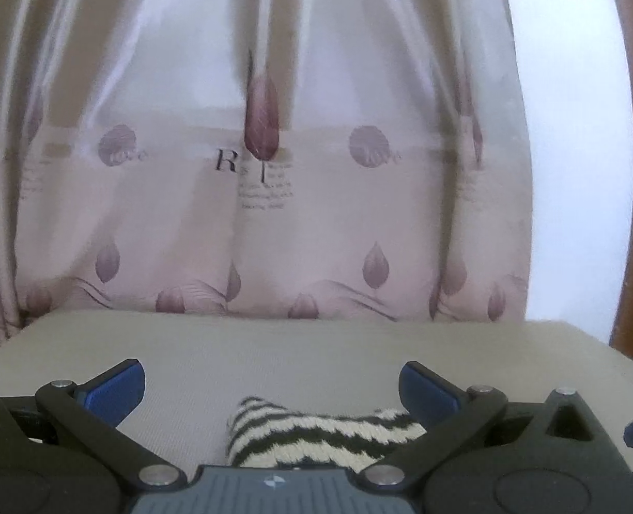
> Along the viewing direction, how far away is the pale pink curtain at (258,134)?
The depth is 23 inches.
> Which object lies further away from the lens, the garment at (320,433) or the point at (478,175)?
That's the point at (478,175).
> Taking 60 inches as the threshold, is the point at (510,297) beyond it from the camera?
No
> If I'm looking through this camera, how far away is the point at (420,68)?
26 inches, roughly.
